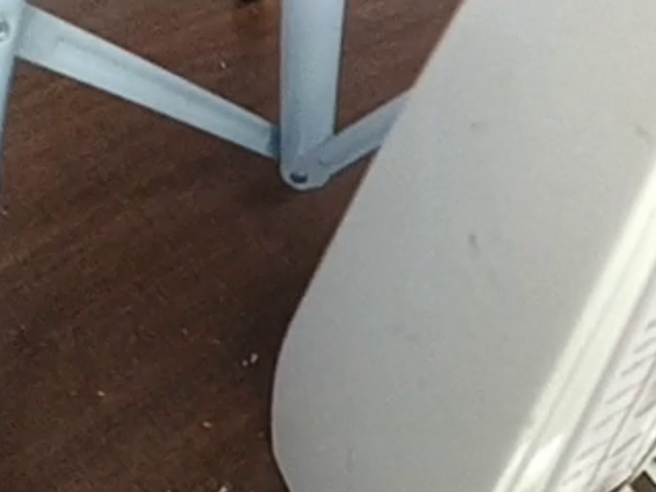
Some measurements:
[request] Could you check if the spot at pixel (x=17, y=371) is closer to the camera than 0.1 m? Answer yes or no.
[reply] no
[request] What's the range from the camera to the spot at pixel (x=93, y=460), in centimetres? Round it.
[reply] 21 cm
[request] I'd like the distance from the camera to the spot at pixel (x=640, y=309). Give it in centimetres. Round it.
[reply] 9 cm
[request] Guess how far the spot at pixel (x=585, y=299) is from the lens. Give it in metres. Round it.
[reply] 0.09 m
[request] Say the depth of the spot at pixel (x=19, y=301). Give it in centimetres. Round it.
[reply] 25 cm
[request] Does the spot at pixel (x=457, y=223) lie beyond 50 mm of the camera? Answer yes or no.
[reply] yes
